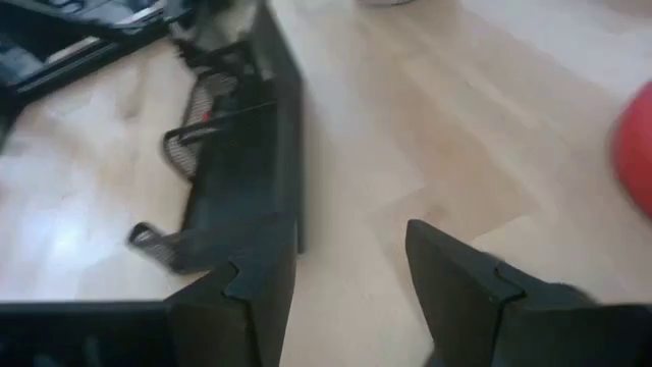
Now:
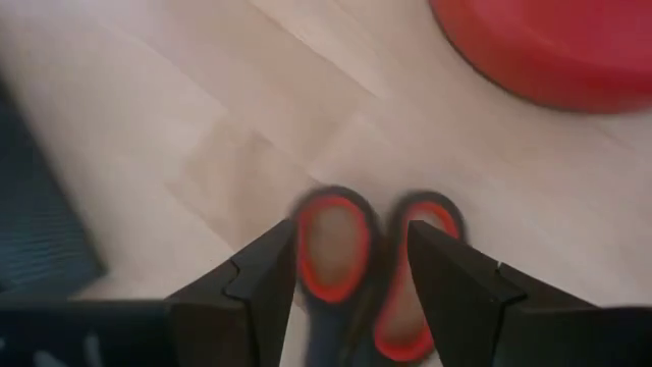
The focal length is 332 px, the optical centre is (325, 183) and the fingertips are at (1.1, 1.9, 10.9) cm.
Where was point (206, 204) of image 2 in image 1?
[387, 237]
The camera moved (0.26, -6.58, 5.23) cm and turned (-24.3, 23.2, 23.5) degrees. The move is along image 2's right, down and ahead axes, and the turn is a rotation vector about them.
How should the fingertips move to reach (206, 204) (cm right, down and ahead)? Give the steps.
Same point in image 1: (387, 237)
Lens distortion: small
With the camera's turn undone = (387, 237) rotated by (24.3, -23.2, -23.5) degrees = (239, 94)
Shift in y = 94 − 204 = -110 px
Pixels from centre = 94 − 183 = -89 px
Depth = (focal length × move down − pixels from centre × move ahead) ÷ shift = (332 × (-6.58) − (-89) × 5.23) ÷ (-110) = (-2184.56 − (-465.47)) ÷ (-110) = -1719.09 ÷ (-110) = 15.6 cm
Right of the camera = (x − centre x) × depth ÷ focal length = (206 − 325) × 15.6 ÷ 332 = -5.6 cm
Down from the camera = (y − centre y) × depth ÷ focal length = (204 − 183) × 15.6 ÷ 332 = 1.0 cm
From the fingertips = (right, down, depth) − fingertips = (-5.6, 1.0, 15.6) − (1.1, 1.9, 10.9) = (-6.7, -0.9, 4.7) cm
Between the fingers? no
